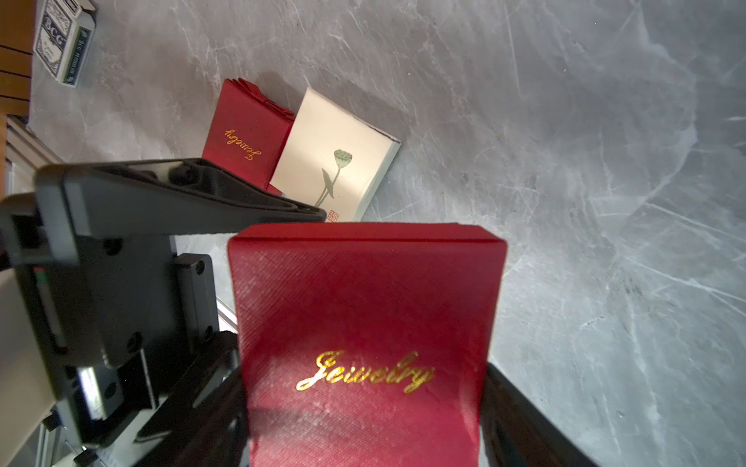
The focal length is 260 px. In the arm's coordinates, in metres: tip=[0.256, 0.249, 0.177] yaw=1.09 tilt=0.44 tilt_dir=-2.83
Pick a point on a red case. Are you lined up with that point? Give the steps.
Red case: pixel (377, 292)
Spot straight below the gripper: (366, 377)
Offset right in the picture ≈ 0.007 m
Offset up in the picture ≈ 0.036 m
Picture right, in the arm's axes = (cos(yaw), sin(yaw)) = (cos(1.09), sin(1.09)) = (0.462, 0.887)
Picture up, in the arm's axes = (-sin(yaw), cos(yaw)) = (-0.887, 0.462)
Move = offset right * picture right + offset up * picture up = 0.007 * (0.462, 0.887) + 0.036 * (-0.887, 0.462) = (-0.029, 0.023) m
Target = tip + move = (0.256, 0.249) + (-0.029, 0.023) = (0.227, 0.272) m
Length of the move = sqrt((-0.029)^2 + 0.023^2) = 0.037 m
Lined up (within 0.02 m)? 0.037 >= 0.02, so no
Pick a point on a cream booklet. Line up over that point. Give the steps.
Cream booklet: pixel (338, 154)
Spot straight below the gripper: (366, 377)
Offset right in the picture ≈ -0.068 m
Offset up in the picture ≈ 0.087 m
Picture right, in the arm's axes = (cos(yaw), sin(yaw)) = (cos(1.09), sin(1.09)) = (0.462, 0.887)
Picture up, in the arm's axes = (-sin(yaw), cos(yaw)) = (-0.887, 0.462)
Move = offset right * picture right + offset up * picture up = -0.068 * (0.462, 0.887) + 0.087 * (-0.887, 0.462) = (-0.109, -0.020) m
Target = tip + move = (0.256, 0.249) + (-0.109, -0.020) = (0.147, 0.229) m
Length of the move = sqrt((-0.109)^2 + (-0.020)^2) = 0.111 m
Lined up already (within 0.02 m)? 0.111 >= 0.02, so no
